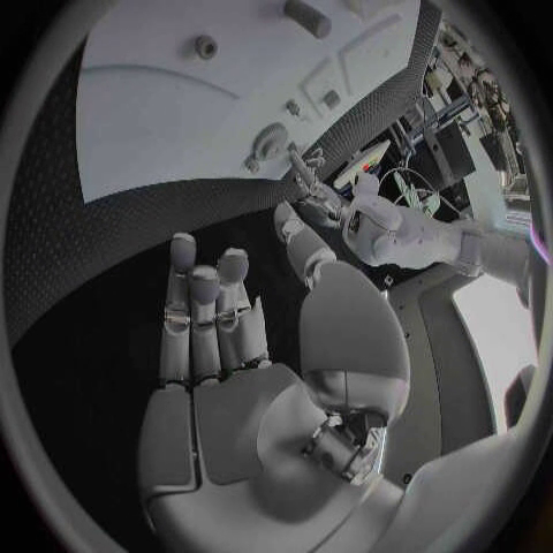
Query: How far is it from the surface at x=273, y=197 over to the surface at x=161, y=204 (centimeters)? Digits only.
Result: 35.7
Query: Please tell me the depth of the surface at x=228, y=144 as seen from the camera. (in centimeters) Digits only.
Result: 16.9
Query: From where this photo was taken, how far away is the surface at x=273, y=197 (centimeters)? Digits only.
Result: 47.2
